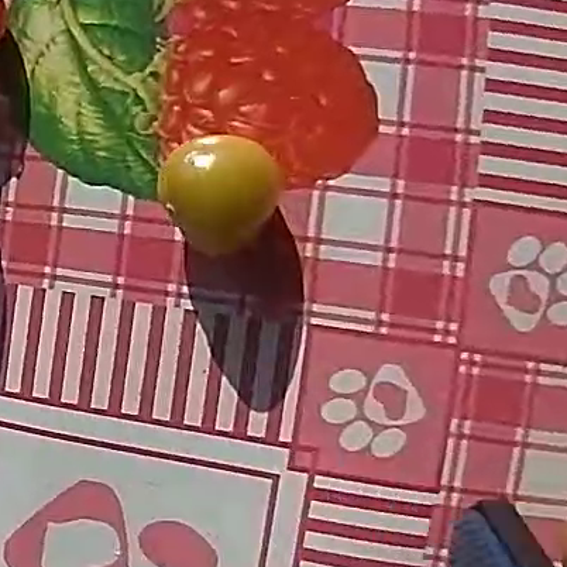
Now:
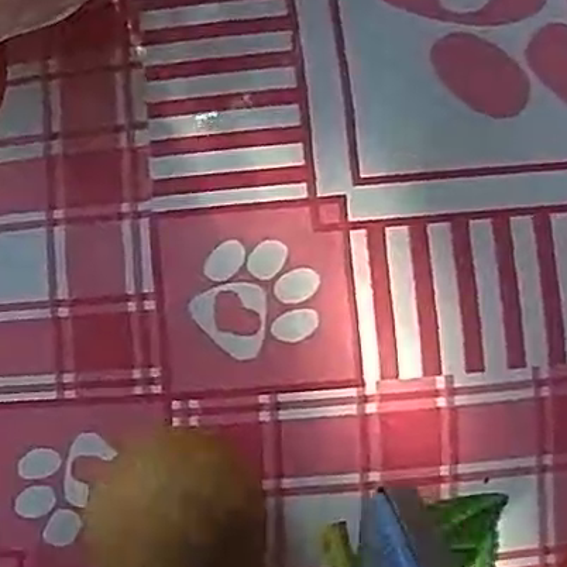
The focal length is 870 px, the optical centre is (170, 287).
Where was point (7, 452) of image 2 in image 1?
out of view
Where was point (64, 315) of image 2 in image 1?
out of view
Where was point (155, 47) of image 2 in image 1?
out of view
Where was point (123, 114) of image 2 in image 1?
out of view
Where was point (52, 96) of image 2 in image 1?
out of view
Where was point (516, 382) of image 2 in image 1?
out of view
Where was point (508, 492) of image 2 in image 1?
out of view
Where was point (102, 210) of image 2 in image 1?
out of view
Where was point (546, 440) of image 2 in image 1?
out of view
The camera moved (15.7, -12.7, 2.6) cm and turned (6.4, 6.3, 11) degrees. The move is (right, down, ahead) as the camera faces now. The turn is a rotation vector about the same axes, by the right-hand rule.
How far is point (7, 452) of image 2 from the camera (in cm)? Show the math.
Same point in image 1: out of view, so can't triangulate
Estimated depth ≈ 13.4 cm
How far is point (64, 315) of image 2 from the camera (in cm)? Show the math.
Same point in image 1: out of view, so can't triangulate
Estimated depth ≈ 13.4 cm
